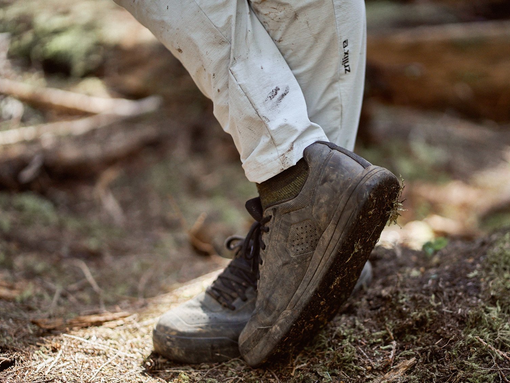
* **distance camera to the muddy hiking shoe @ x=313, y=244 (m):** 0.579
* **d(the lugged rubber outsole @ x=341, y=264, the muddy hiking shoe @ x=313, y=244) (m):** 0.040
